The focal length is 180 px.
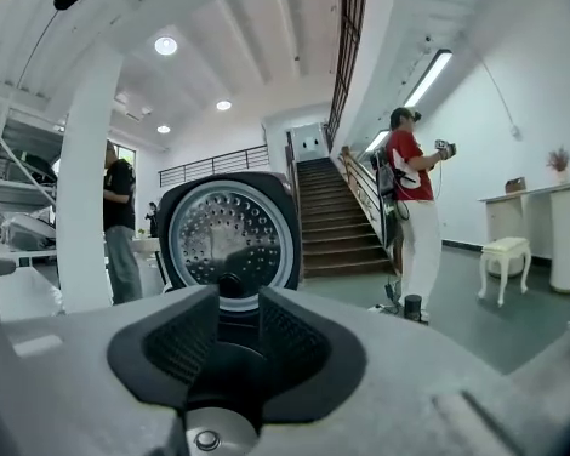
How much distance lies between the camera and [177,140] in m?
5.512

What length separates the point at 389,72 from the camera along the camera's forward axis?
5.482 ft

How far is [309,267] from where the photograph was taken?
8.690 feet

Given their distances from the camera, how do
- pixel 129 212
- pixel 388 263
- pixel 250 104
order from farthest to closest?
pixel 250 104
pixel 388 263
pixel 129 212

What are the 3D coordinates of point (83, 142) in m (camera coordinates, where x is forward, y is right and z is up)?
(0.599, -1.203, 0.479)

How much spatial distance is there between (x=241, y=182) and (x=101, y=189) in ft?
3.847

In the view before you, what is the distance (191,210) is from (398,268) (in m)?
2.538

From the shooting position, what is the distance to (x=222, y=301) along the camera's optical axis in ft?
1.055

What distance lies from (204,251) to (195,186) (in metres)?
0.121

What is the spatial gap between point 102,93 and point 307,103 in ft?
19.282

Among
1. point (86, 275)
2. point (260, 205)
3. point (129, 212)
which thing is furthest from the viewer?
point (129, 212)

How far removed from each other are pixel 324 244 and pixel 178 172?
18.933 feet

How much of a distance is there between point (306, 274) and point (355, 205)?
1.811 m

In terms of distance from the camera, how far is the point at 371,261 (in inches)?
99.09

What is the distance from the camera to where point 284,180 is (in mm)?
267

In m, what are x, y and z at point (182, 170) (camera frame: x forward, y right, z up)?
(5.764, -3.727, 2.069)

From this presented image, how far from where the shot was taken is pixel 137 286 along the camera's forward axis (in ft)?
4.162

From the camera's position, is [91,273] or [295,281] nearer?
[295,281]

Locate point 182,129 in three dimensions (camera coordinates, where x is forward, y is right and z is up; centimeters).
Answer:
(543.1, -372.8, 366.2)

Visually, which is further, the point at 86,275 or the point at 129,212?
the point at 129,212

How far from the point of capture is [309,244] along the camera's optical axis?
2982mm

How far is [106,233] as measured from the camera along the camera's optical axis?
1066 millimetres
